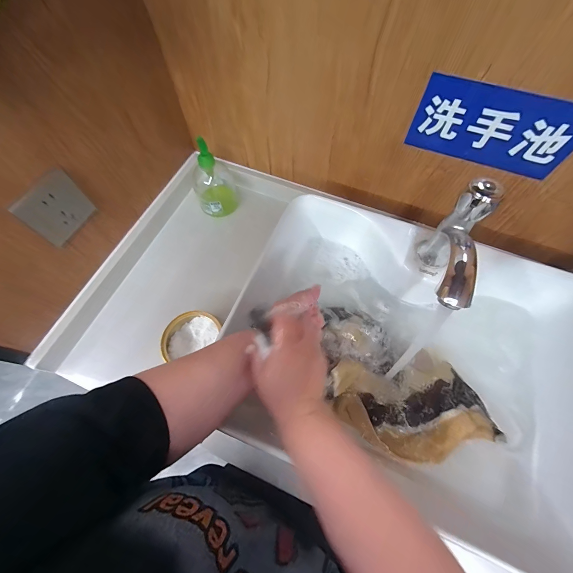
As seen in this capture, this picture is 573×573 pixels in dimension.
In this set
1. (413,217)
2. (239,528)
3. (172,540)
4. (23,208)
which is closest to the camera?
(172,540)

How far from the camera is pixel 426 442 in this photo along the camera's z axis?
37.6 cm

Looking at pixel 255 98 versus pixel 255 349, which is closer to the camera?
pixel 255 349

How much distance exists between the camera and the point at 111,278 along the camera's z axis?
1.689 ft

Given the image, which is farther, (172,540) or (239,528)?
(239,528)

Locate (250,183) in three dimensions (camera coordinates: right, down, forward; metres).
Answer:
(-0.076, -0.220, 0.592)

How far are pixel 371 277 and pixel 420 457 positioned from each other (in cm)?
26.9

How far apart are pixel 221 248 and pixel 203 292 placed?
0.328ft

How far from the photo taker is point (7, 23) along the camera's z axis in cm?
27.8

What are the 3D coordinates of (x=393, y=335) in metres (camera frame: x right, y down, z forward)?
(0.167, 0.077, 0.436)

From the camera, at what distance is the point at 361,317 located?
445 millimetres

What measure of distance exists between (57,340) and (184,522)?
42.0cm

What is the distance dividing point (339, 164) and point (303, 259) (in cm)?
19.3

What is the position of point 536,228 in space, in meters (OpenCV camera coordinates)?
(0.417, -0.096, 0.465)

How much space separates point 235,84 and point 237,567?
1.949 feet

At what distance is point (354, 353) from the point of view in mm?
427

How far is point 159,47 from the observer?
1.526 ft

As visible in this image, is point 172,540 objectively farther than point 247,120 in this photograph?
No

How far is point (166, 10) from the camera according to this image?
16.03 inches

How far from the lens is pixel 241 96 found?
474mm

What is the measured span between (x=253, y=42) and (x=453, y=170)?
1.152 feet

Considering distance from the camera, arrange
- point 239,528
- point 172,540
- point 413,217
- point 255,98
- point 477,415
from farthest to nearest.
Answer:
1. point 413,217
2. point 255,98
3. point 477,415
4. point 239,528
5. point 172,540

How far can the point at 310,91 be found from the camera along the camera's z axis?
42.4 cm
